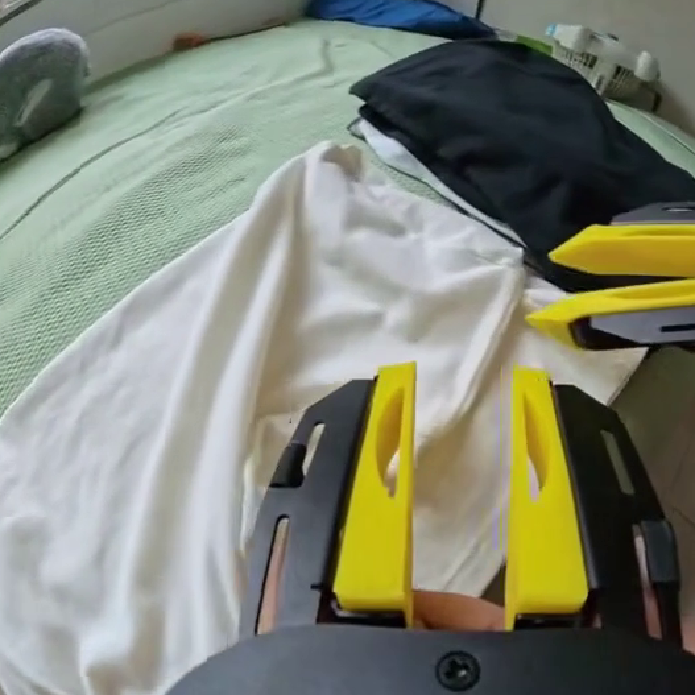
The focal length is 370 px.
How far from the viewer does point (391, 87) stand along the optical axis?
0.366 metres

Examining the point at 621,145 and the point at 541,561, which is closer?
the point at 541,561

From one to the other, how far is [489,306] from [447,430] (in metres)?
0.102

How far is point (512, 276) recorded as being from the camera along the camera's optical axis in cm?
25.6

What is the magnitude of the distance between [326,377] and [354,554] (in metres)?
0.176

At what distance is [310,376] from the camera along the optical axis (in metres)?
0.245

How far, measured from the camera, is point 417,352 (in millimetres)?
247

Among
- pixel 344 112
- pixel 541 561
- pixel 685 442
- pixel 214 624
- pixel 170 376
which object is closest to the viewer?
pixel 541 561

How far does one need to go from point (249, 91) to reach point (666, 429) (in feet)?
2.610

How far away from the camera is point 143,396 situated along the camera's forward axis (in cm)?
25.9

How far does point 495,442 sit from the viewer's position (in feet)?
0.688

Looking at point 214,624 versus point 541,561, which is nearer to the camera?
point 541,561

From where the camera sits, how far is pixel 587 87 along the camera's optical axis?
14.28 inches

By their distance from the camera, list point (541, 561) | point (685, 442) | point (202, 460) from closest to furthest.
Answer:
point (541, 561)
point (202, 460)
point (685, 442)

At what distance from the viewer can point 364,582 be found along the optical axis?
0.204ft

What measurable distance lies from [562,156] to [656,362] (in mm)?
201

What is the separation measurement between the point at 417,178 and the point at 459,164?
0.059 meters

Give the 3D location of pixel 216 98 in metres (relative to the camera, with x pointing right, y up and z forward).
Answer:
(-0.283, 0.474, 0.636)

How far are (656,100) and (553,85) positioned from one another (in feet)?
2.674

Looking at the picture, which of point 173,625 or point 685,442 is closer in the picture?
point 173,625

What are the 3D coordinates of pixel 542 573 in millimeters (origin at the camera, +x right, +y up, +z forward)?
(34, -43, 54)

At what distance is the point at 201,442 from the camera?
22.7cm

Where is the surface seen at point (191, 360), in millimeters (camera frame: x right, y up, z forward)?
(-114, -7, 266)
